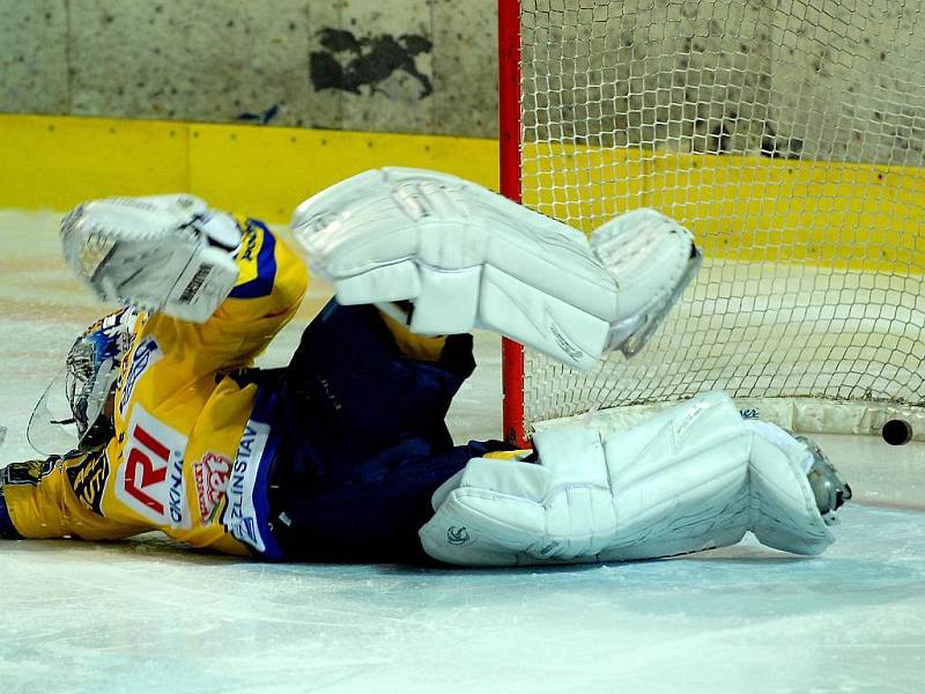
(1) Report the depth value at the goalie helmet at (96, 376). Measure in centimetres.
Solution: Roughly 449.0 centimetres
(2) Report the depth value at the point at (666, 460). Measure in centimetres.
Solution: Roughly 406.5 centimetres
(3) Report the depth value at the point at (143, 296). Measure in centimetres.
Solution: Roughly 391.4 centimetres
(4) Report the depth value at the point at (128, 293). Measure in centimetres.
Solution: Roughly 391.6 centimetres
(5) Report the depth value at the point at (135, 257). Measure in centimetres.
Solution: Roughly 387.2 centimetres
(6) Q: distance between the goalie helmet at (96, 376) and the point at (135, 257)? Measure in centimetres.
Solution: Roughly 68.1 centimetres
